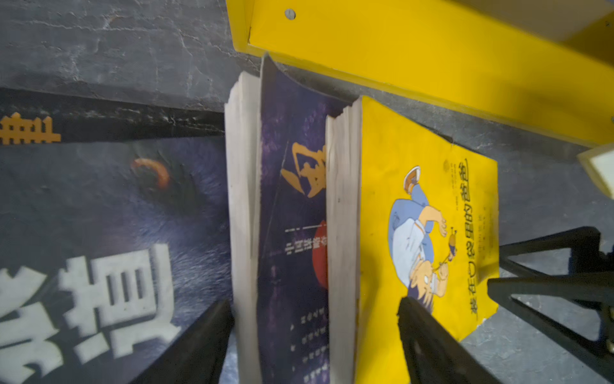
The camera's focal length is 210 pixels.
* **far object the purple book @ column 292, row 233 vs the yellow cartoon book @ column 415, row 205:** The yellow cartoon book.
* **far object the surface at column 427, row 183 vs the surface at column 358, row 361:** The surface at column 427, row 183.
* **far object the surface at column 342, row 201 vs the surface at column 447, row 166:** The surface at column 447, row 166.
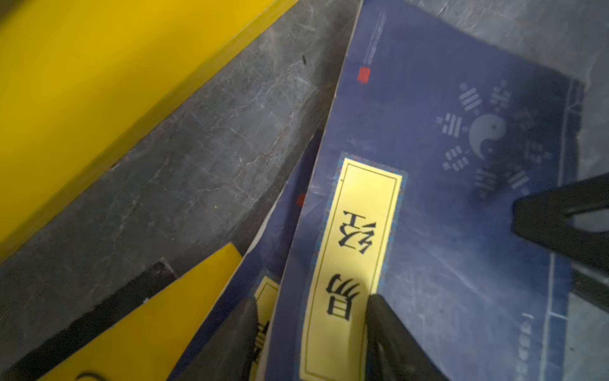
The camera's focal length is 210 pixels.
* **far object the surface at column 109, row 87 vs the yellow book @ column 148, row 330:** The surface at column 109, row 87.
* **far object the surface at column 521, row 47 vs the surface at column 497, row 356:** The surface at column 521, row 47.
* **far object the top navy book @ column 461, row 247 vs the surface at column 452, row 26:** The surface at column 452, row 26.
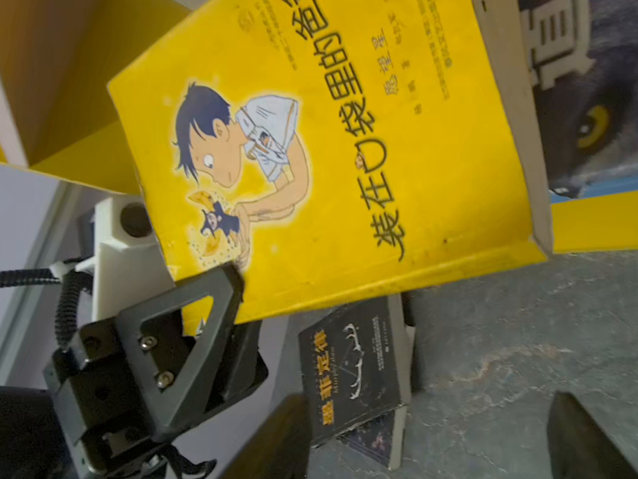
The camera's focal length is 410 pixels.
* **far object the yellow title @ column 355, row 368 vs the surface at column 7, row 57:** The yellow title @ column 355, row 368.
* **far object the surface at column 237, row 249 vs the surface at column 465, row 449:** The surface at column 465, row 449.
* **far object the surface at column 417, row 382 vs the surface at column 112, row 335:** The surface at column 417, row 382.
